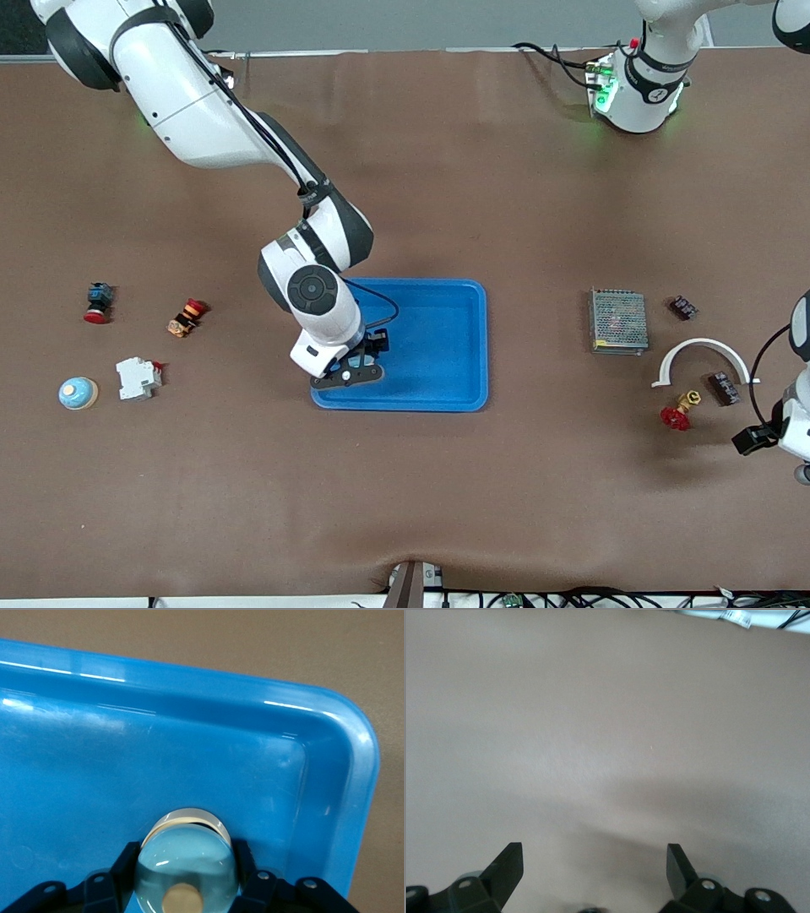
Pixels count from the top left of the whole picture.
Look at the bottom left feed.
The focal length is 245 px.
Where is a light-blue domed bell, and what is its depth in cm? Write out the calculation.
Position in the image: (185, 865)
Edges: (137, 860), (235, 860)
Size in pixels = 235 - 137 = 98 px
Actual size ≈ 5.2 cm
Distance = focal length · actual size / size in pixels = 245 · 5.2 / 98 = 13.0 cm
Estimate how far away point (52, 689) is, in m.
0.137
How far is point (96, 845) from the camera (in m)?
0.160
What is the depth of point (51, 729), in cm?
15.3
